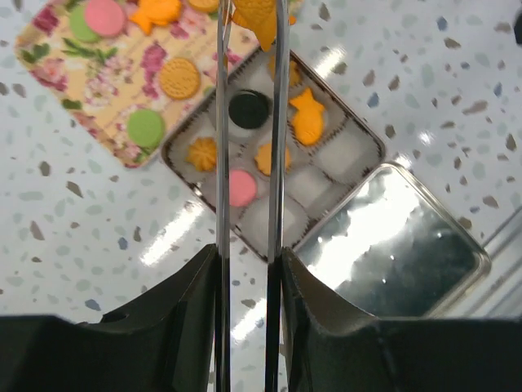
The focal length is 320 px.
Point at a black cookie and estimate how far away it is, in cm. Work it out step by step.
Pixel: (249, 109)
Edge pixels: (249, 90), (249, 129)
Apparent span = 129 - 90 = 39 px
Physical span ~ 4.4 cm
Distance from the camera = focal length * physical span / apparent span = 320 * 4.4 / 39 = 36.1 cm
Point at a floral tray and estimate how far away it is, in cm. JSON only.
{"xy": [49, 51], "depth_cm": 38.5}
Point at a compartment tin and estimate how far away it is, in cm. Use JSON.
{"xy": [378, 142], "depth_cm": 34.4}
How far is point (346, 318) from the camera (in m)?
0.069
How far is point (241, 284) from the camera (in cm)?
39.7
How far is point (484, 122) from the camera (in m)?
0.381
